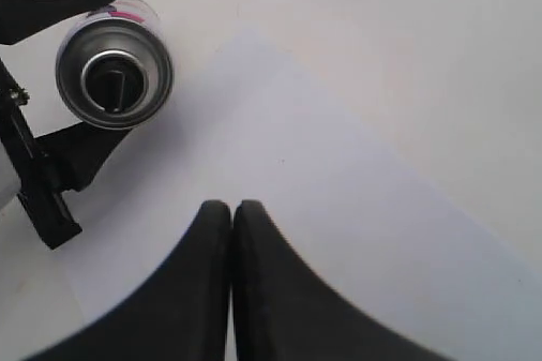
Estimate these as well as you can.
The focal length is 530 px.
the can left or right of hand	Left
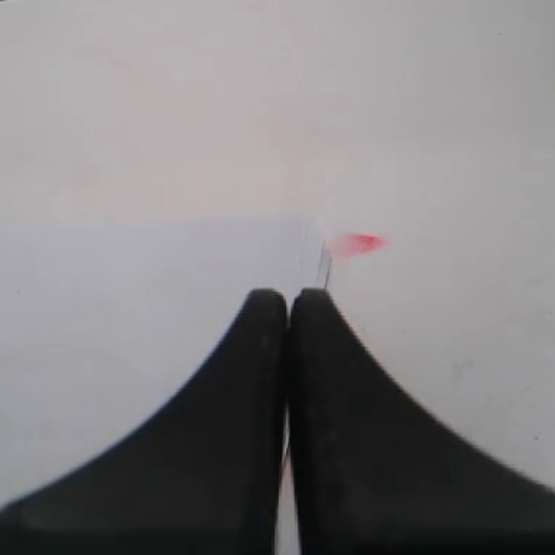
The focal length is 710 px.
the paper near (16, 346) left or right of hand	Left
